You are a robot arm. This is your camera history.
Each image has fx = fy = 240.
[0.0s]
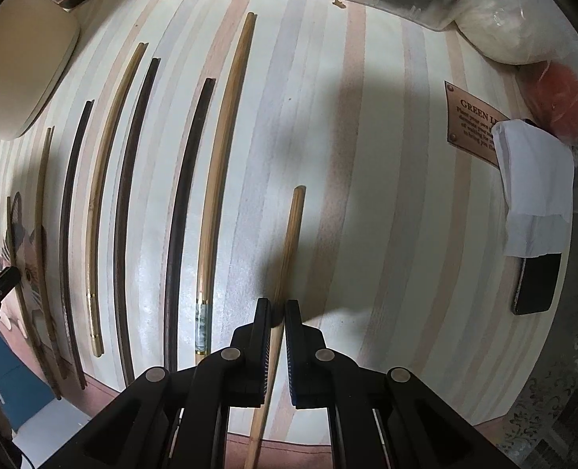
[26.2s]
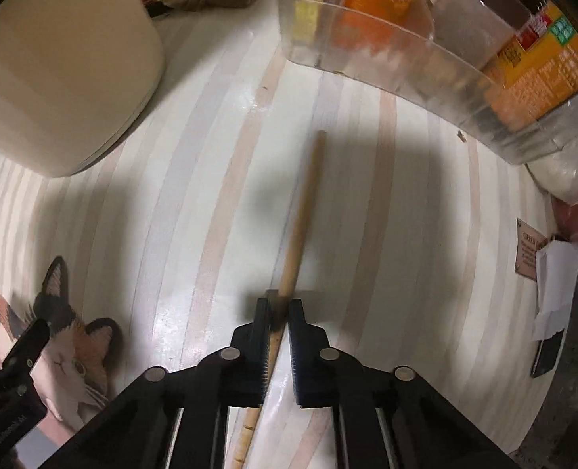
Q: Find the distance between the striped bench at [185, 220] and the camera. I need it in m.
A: The striped bench at [185, 220] sits about 0.140 m away.
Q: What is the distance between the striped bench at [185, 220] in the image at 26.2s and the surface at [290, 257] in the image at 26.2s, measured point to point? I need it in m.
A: My estimate is 0.068 m.
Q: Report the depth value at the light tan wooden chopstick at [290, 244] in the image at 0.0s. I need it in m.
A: The depth is 0.141 m.
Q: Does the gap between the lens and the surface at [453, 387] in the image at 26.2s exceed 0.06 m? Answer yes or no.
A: yes
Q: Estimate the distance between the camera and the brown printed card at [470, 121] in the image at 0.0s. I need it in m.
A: 0.134 m from the camera.
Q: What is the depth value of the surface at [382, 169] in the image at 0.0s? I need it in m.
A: Looks like 0.138 m.
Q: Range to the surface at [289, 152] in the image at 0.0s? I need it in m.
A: Around 0.138 m.
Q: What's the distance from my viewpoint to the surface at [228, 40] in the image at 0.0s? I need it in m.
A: I'd estimate 0.130 m.
